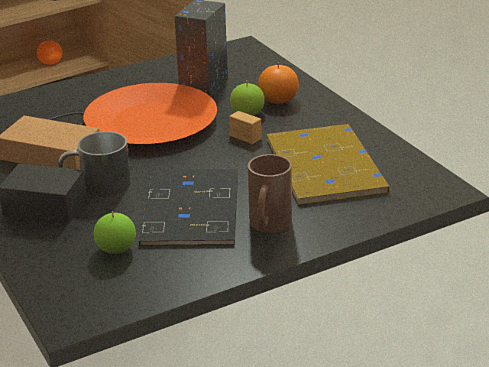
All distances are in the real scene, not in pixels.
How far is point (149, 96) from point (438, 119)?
7.036ft

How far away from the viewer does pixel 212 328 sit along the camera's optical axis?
2874mm

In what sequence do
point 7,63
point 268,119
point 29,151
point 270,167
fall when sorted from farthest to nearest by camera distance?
point 7,63 → point 268,119 → point 29,151 → point 270,167

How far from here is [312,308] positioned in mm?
2940

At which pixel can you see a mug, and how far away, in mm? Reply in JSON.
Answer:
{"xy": [270, 193], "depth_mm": 1564}

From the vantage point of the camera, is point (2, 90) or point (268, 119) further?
point (2, 90)

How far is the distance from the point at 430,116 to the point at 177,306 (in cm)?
268.2

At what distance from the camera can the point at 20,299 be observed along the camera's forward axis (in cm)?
147.0

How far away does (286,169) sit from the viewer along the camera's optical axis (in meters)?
1.600

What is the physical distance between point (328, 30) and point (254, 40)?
2.513 m

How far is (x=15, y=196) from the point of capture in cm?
163.7

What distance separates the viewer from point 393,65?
172.31 inches

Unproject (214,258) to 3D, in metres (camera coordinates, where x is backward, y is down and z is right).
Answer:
(-1.547, 0.115, -0.047)

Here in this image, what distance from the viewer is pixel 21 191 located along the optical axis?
1629 millimetres

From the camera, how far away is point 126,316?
142.9cm

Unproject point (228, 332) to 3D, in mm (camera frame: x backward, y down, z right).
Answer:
(-2857, 424, -47)

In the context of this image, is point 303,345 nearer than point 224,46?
No

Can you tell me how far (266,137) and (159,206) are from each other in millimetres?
308
